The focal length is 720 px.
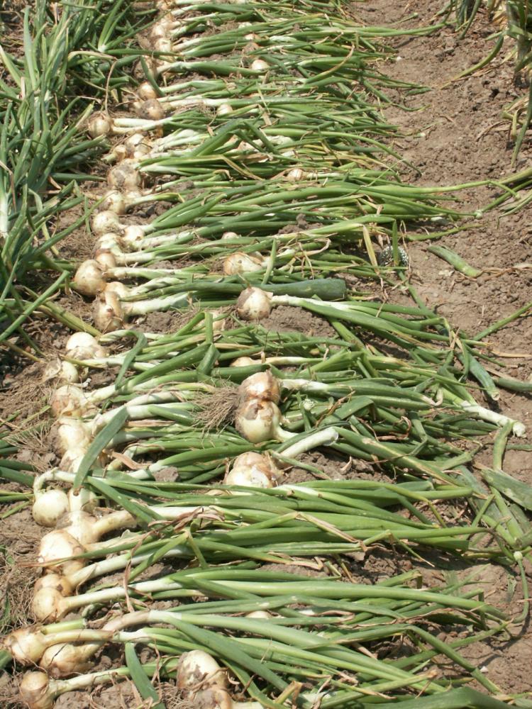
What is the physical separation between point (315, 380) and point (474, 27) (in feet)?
9.78

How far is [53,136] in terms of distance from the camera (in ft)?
9.91

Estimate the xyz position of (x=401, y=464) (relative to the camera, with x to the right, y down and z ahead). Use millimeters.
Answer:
(384, 312, 2027)

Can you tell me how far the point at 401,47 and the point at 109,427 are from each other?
10.9 feet

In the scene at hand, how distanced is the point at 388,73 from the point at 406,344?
2.33m

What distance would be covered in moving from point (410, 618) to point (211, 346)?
0.98 metres

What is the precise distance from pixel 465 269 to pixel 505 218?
1.18 ft

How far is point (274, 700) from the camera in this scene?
150 cm

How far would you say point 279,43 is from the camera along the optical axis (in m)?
3.96

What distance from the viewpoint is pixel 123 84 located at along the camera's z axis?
12.5 feet

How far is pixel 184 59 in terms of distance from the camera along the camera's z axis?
3904mm

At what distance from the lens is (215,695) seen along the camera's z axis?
4.89 feet

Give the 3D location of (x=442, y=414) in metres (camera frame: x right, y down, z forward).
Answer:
(0.53, 0.18, 2.16)

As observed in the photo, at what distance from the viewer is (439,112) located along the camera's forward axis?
3.68 meters

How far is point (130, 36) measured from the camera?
377 centimetres

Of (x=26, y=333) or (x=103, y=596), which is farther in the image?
(x=26, y=333)

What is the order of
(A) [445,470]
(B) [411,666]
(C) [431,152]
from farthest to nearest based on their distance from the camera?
1. (C) [431,152]
2. (A) [445,470]
3. (B) [411,666]

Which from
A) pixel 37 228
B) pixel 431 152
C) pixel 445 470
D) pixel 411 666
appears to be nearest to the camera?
pixel 411 666

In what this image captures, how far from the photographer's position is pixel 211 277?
101 inches

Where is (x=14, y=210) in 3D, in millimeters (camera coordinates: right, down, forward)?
(-928, -533, 2645)

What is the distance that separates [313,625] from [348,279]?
1.41 meters

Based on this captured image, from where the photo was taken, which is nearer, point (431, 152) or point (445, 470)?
point (445, 470)

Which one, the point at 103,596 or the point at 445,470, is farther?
the point at 445,470
